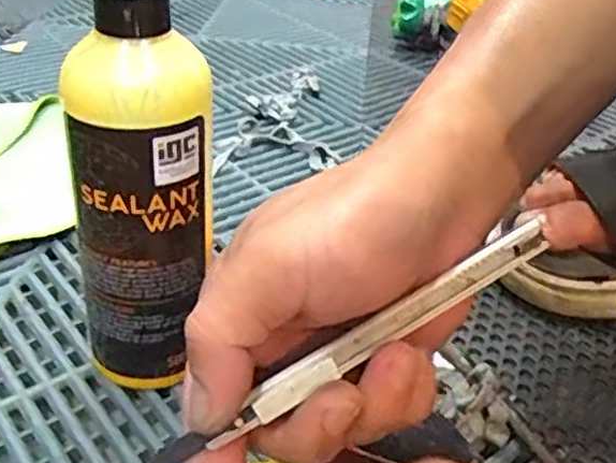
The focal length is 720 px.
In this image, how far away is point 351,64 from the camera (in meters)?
0.776

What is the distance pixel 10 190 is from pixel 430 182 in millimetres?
349

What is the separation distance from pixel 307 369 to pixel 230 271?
4.3 centimetres

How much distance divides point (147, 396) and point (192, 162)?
131 mm

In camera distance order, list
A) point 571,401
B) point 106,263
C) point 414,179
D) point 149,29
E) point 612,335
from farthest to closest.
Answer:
point 612,335 → point 571,401 → point 106,263 → point 149,29 → point 414,179

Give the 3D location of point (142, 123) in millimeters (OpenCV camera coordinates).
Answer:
(-66, -43, 286)

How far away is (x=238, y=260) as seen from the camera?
21.6 cm

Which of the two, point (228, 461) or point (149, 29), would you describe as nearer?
point (228, 461)

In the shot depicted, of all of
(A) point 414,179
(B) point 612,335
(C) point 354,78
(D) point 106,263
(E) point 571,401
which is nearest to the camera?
(A) point 414,179

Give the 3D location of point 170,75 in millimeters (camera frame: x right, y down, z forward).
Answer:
(-56, -64, 291)

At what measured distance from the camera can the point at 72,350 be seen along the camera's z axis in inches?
15.59

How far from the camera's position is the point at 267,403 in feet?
0.760

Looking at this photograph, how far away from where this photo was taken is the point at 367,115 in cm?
66.2

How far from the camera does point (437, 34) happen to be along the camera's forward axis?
0.770 meters

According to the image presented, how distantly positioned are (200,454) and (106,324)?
130 millimetres

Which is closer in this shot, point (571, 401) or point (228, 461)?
point (228, 461)

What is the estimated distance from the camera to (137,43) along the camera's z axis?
28.7 cm

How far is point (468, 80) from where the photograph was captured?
250 millimetres

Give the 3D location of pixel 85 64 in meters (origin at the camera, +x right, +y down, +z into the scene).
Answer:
(-0.091, -0.068, 0.289)

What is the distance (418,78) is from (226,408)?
594mm

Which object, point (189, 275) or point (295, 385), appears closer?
point (295, 385)

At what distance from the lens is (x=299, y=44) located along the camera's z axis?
2.652 ft

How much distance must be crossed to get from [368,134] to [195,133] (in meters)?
0.352
